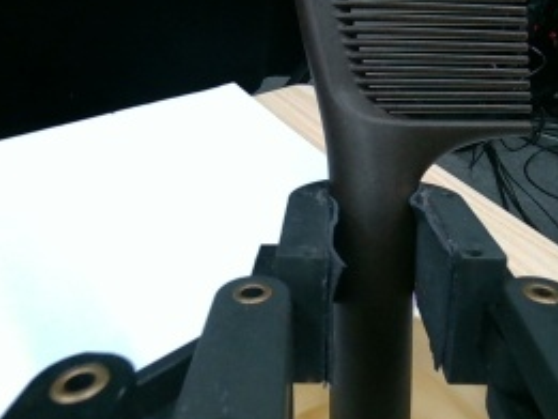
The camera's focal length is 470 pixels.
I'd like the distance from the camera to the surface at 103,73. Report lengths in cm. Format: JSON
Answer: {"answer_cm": 73.6}
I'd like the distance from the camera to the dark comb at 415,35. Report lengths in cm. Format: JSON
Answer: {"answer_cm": 9.0}
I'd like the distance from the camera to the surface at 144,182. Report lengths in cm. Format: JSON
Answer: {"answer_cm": 35.0}
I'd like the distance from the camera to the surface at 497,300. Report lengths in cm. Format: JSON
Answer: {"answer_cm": 6.9}
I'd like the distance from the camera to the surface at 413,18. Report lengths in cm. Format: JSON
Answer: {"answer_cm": 9.0}
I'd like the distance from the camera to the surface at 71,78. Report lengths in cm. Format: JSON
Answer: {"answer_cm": 70.9}
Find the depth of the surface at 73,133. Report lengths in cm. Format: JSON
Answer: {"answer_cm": 39.3}
